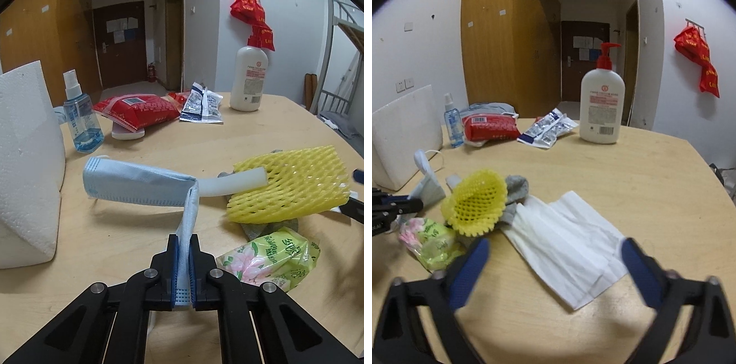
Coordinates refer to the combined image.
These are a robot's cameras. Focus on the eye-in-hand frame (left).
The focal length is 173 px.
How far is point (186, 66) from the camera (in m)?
1.69
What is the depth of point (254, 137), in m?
0.25
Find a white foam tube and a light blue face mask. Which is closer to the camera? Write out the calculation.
White foam tube: at (234, 184), depth: about 15.4 cm
Light blue face mask: at (139, 185), depth: about 12.8 cm
Compare the depths: 12.8 < 15.4
Closer: light blue face mask
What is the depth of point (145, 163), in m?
0.21
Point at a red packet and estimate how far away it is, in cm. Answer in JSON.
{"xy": [139, 111], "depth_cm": 20.7}
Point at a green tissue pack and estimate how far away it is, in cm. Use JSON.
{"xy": [270, 259], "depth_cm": 10.7}
